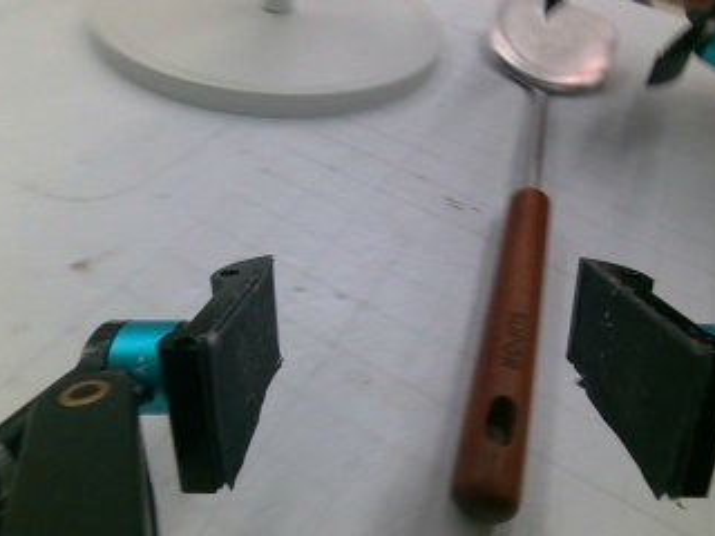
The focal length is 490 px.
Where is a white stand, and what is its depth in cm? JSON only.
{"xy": [273, 59], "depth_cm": 25.5}
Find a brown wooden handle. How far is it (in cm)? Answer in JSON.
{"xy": [490, 456], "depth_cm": 12.5}
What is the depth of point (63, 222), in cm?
17.7
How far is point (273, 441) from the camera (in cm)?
13.6
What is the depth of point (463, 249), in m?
0.197
